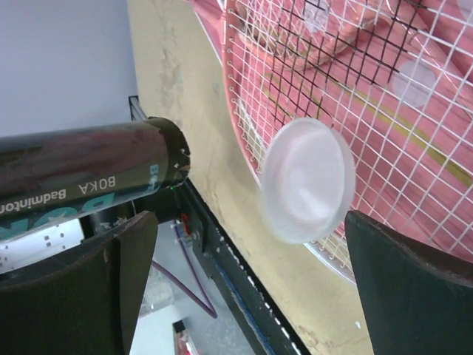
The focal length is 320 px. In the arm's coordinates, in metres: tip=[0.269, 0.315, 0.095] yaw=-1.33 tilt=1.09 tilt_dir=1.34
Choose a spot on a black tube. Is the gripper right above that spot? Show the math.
Black tube: pixel (23, 183)
Going straight down, the gripper lands at: (325, 191)
Gap right in the picture ~ -0.103 m
Gap up in the picture ~ -0.004 m
Picture right, in the arm's axes = (cos(yaw), sin(yaw)) = (cos(-1.33), sin(-1.33)) = (0.238, -0.971)
Picture up, in the arm's axes = (-sin(yaw), cos(yaw)) = (0.971, 0.238)
Move = gap right * picture right + gap up * picture up = -0.103 * (0.238, -0.971) + (-0.004) * (0.971, 0.238) = (-0.028, 0.099) m
Target = tip + move = (0.269, 0.315) + (-0.028, 0.099) = (0.241, 0.414) m
Distance to move = sqrt((-0.028)**2 + 0.099**2) = 0.103 m
Lined up (within 0.02 m)? 0.103 >= 0.02, so no
